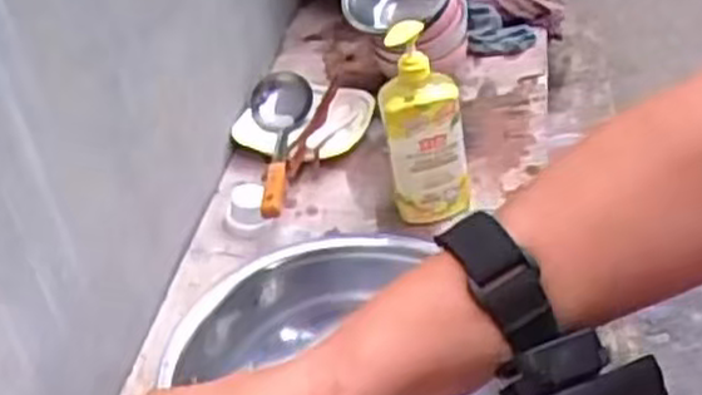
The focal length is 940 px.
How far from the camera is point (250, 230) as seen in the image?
1232 millimetres

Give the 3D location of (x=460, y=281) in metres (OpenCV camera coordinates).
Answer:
(0.043, 0.032, 0.370)

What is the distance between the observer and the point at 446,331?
36.1 centimetres

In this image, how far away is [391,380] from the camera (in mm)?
356

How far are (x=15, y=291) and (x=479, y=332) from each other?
1.812 feet

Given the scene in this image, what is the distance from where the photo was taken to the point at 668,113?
0.378m

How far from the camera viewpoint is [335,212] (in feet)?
4.254

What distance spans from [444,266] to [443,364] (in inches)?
1.48

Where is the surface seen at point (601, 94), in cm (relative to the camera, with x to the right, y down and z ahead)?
(44.5, -18.2, 163.6)

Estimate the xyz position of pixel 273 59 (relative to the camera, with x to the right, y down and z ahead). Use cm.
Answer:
(-12.7, -23.3, 158.4)

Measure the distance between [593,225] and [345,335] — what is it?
105mm

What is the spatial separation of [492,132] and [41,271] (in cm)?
71.5

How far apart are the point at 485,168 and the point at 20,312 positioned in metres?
0.699

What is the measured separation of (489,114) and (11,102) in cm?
76.9

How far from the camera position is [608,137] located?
1.236 feet

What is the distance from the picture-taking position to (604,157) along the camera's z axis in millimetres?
370

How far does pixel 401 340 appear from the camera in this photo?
0.358 m

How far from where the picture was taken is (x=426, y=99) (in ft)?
3.782
